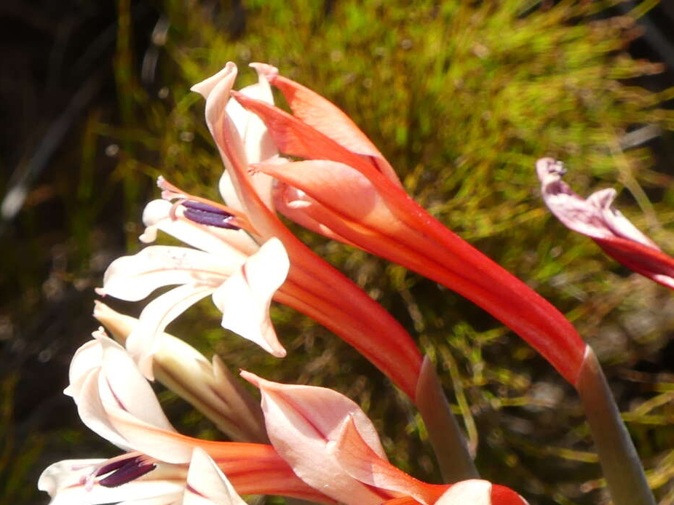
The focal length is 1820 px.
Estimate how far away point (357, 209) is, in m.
0.195
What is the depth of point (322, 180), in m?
0.192
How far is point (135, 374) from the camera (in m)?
0.193
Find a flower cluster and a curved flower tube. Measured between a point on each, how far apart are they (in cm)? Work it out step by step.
Flower cluster: pixel (290, 416), depth: about 18.0 cm
Curved flower tube: pixel (391, 215), depth: about 19.8 cm
Gap in the image plane: about 2.5 cm
Depth gap = 19.8 - 18.0 = 1.8 cm
Straight-line distance = sqrt(gap in the image plane^2 + depth gap^2) = sqrt(2.5^2 + 1.8^2) = 3.1 cm
